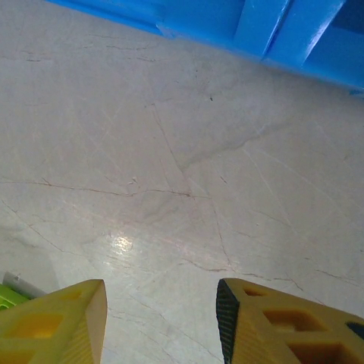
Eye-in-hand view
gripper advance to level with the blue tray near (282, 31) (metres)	0.039
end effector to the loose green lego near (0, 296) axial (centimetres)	9.9
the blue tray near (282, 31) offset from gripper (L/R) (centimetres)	3.9 to the right
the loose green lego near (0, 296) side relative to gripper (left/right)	left
